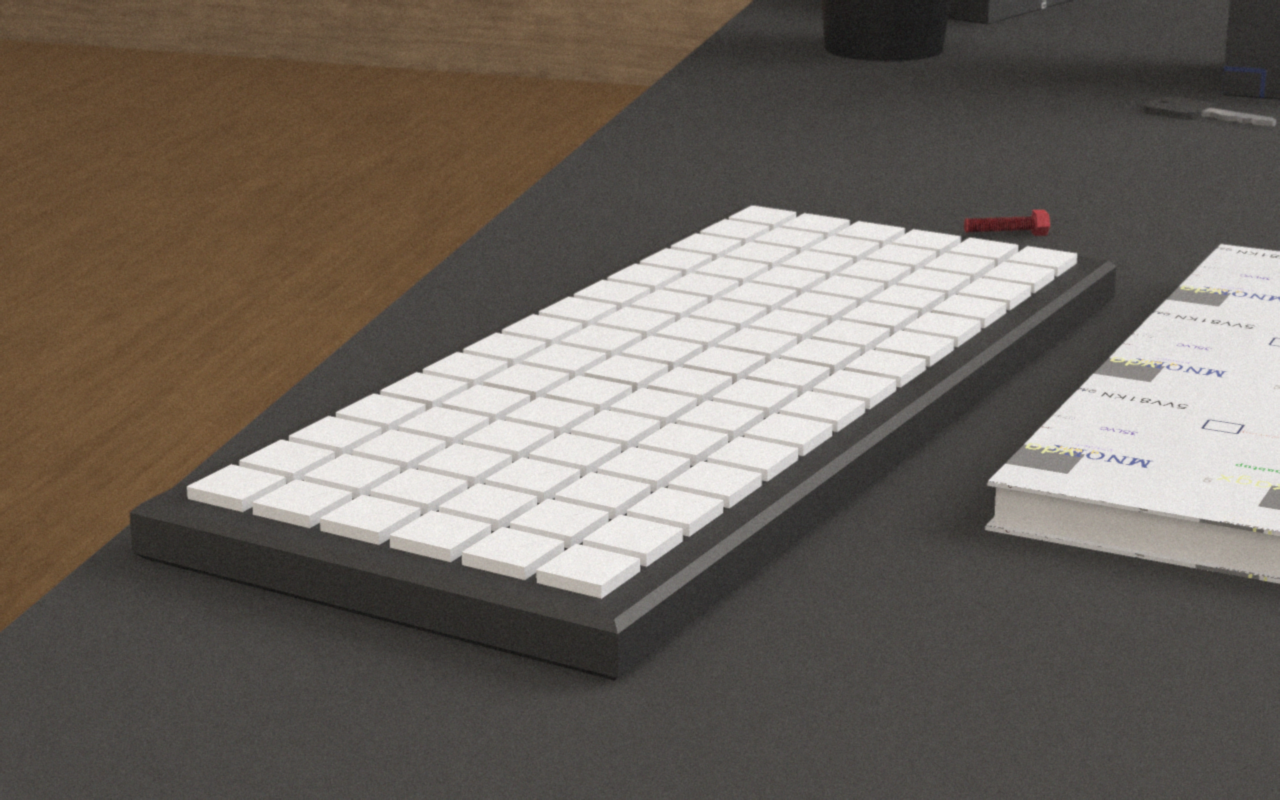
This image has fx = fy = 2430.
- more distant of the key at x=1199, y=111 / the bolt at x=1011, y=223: key
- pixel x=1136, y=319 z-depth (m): 0.731
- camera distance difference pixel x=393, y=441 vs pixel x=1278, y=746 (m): 0.111
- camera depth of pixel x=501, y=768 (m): 0.467
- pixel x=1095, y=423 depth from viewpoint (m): 0.611
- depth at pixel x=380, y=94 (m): 4.319
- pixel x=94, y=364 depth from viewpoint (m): 2.931
